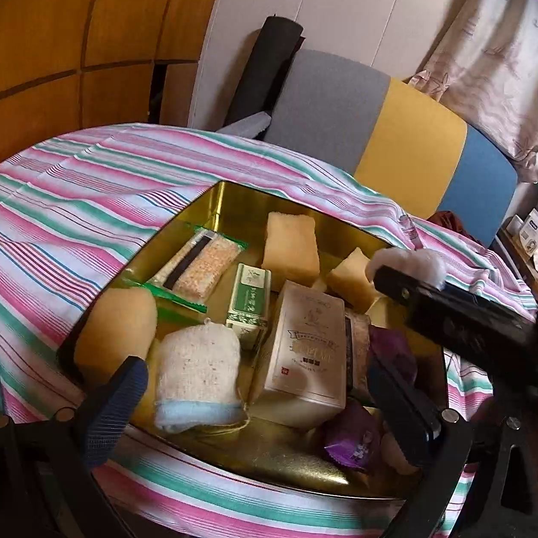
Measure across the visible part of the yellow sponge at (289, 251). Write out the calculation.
Physical size ≈ 5.4 cm
Opposite edges: (264, 251), (317, 251)
Size in the image = 317 - 264 = 53 px
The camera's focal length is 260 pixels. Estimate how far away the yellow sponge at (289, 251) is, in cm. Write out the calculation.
Distance = focal length * physical size / size in the image = 260 * 5.4 / 53 = 26.5 cm
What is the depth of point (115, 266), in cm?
23.7
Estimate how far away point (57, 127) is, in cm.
48.3
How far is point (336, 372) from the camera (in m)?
0.152
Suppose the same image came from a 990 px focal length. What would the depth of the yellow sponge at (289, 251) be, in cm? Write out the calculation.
Distance = focal length * physical size / size in the image = 990 * 5.4 / 53 = 100.9 cm
